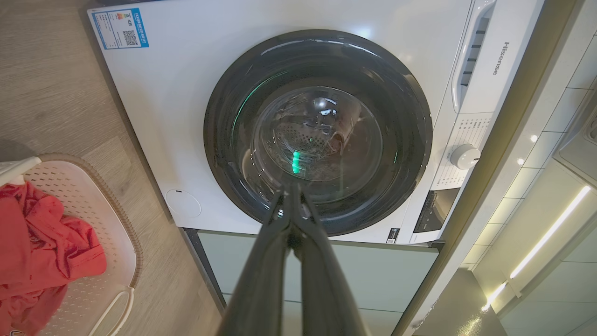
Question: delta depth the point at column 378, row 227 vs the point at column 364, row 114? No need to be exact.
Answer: ~16 centimeters

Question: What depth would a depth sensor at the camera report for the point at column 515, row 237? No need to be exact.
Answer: ~122 centimeters

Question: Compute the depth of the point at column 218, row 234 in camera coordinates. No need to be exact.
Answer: ~76 centimeters

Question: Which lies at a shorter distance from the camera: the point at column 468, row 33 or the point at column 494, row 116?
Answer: The point at column 468, row 33

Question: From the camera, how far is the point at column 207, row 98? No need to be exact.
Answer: ~48 centimeters

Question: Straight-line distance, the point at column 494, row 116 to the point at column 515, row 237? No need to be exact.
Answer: ~123 centimeters

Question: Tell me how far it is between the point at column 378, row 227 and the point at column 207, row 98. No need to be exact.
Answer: ~55 centimeters

